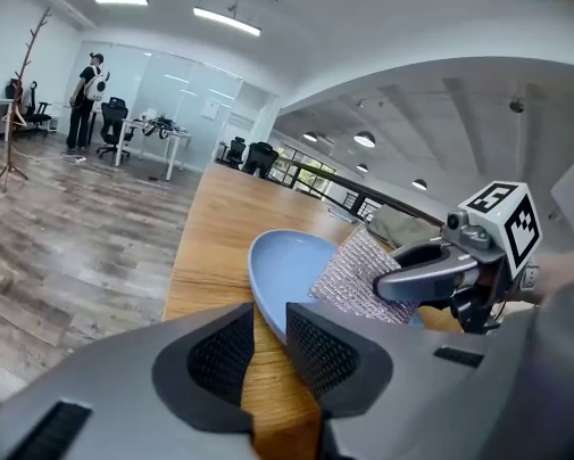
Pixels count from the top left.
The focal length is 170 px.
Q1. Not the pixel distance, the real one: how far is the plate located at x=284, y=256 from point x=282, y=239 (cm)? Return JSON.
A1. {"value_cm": 3.3}

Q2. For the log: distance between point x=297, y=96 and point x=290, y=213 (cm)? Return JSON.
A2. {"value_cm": 361.8}

